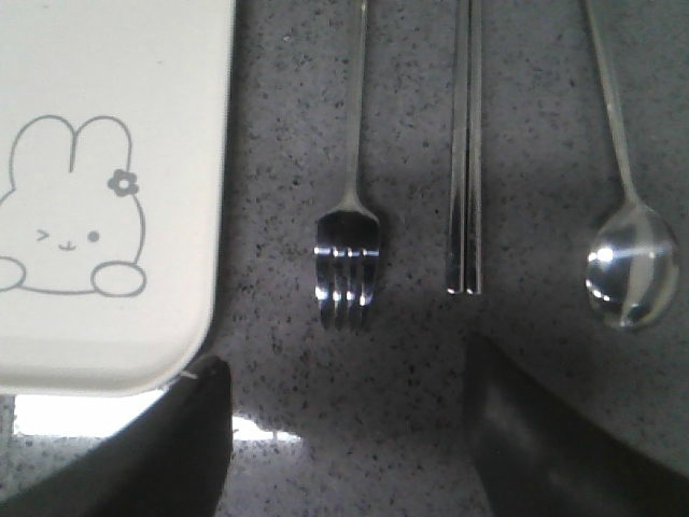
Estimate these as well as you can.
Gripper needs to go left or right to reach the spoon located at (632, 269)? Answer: right
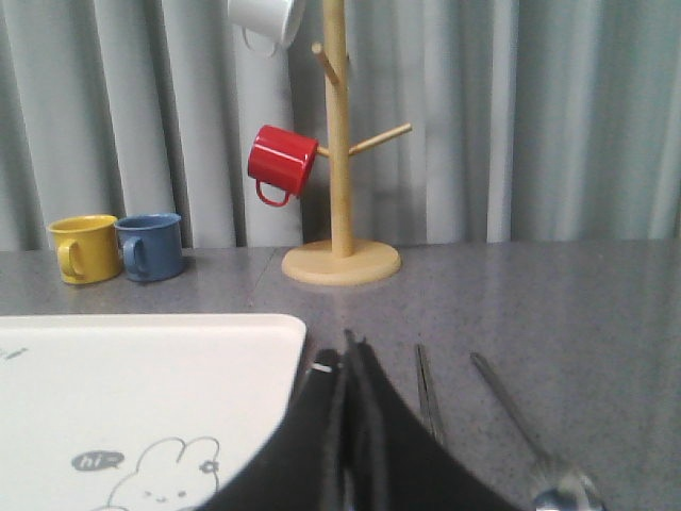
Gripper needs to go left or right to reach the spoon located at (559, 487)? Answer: right
